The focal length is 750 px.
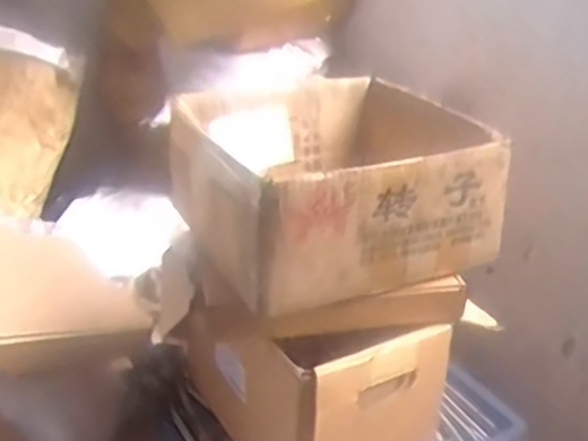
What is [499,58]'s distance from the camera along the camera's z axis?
125.9 cm

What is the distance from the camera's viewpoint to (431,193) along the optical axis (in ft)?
2.349

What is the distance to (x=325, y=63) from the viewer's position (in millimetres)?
1535

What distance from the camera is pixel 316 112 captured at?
943 mm

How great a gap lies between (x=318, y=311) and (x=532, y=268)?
26.22 inches

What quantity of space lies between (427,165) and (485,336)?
2.426ft

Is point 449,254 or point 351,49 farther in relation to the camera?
point 351,49

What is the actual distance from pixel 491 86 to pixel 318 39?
396 millimetres

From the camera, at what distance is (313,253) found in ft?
2.249

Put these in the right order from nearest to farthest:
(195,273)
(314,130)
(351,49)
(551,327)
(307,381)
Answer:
(307,381)
(195,273)
(314,130)
(551,327)
(351,49)

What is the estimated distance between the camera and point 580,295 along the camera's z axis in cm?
122.0

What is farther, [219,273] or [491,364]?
[491,364]

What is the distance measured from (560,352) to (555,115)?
412mm

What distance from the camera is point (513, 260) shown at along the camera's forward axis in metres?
1.298

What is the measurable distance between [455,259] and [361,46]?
84.2 centimetres

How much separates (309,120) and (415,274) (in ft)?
0.925

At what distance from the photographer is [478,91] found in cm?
132.5

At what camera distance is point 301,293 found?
711 millimetres

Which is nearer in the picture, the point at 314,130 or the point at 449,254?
the point at 449,254

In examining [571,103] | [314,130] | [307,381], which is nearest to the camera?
[307,381]

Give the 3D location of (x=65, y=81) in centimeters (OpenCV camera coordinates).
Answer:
(-41.3, -25.1, 137.9)

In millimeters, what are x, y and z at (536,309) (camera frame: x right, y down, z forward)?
(423, 155, 1296)

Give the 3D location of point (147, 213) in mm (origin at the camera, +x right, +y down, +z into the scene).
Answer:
(-300, -16, 1568)
